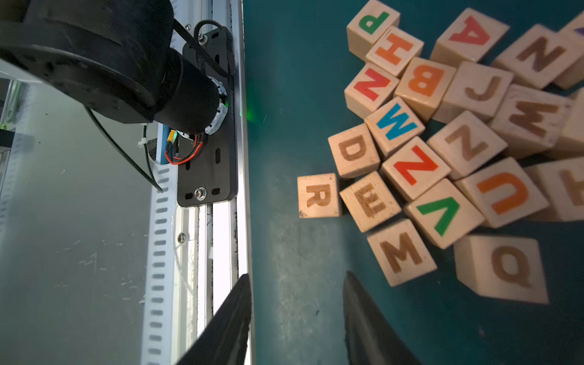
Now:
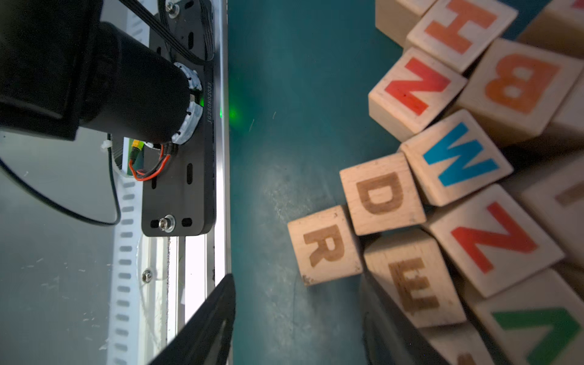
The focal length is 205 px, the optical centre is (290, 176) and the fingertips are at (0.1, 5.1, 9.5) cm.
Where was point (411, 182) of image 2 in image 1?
[370, 140]
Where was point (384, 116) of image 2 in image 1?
[354, 104]
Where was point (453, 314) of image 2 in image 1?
[395, 209]
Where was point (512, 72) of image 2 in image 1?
[421, 74]
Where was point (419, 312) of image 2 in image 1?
[376, 214]
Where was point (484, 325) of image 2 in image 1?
[414, 215]
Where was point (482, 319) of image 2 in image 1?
[411, 211]
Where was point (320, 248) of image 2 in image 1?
[315, 196]
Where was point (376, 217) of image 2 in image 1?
[350, 162]
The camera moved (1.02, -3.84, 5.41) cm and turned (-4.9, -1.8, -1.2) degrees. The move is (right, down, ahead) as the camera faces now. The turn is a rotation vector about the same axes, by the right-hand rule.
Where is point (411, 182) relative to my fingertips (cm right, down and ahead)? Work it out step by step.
In image 1: (370, 140)
Lens distortion: small
Without the rotation = (370, 140) rotated by (4.9, 1.8, 1.2) degrees = (380, 123)
Parallax in y = 123 - 182 = -59 px
Pixels from centre = 123 - 176 = -53 px
Depth = (focal length * move down - pixels from centre * move ahead) / parallax = (205 * (-3.84) - (-53) * 5.41) / (-59) = (-787.2 - (-286.73)) / (-59) = -500.47 / (-59) = 8.5 cm
Right of the camera = (x - centre x) * depth / focal length = (411 - 290) * 8.5 / 205 = 5.0 cm
Down from the camera = (y - centre y) * depth / focal length = (182 - 176) * 8.5 / 205 = 0.2 cm
Offset = (right, down, depth) - fingertips = (5.0, 0.2, 8.5) - (0.1, 5.1, 9.5) = (4.9, -4.9, -1.0) cm
Is that point where the fingertips would close? no
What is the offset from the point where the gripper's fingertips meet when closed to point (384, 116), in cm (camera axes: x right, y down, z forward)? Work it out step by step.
In image 1: (354, 104)
Lens distortion: small, but non-square pixels can throw off triangulation
Estimated depth ~ 10.8 cm
Right of the camera ~ 4.9 cm
Down from the camera ~ -2.9 cm
Offset = (right, down, depth) - fingertips = (4.9, -2.9, 10.8) - (0.1, 5.1, 9.5) = (4.8, -8.0, 1.3) cm
Is that point where the fingertips would close? no
